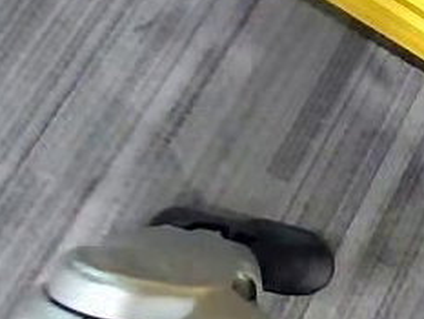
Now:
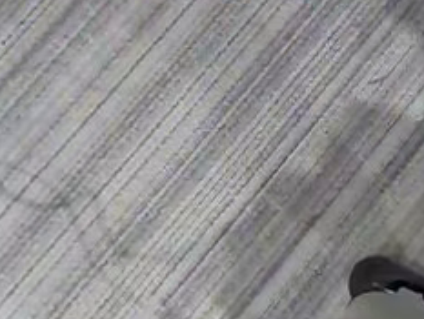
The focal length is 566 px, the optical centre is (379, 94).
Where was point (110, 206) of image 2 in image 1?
out of view
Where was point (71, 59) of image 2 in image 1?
out of view
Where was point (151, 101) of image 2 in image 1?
out of view
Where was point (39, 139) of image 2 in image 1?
out of view
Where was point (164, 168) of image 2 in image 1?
out of view
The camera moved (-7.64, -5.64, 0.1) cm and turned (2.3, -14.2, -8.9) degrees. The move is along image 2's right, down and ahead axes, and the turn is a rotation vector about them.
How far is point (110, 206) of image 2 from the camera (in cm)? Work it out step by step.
Match in image 1: out of view, so can't triangulate
Depth by eye ≈ 61.7 cm
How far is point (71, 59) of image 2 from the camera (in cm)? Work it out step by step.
Match in image 1: out of view, so can't triangulate
Depth by eye ≈ 63.6 cm
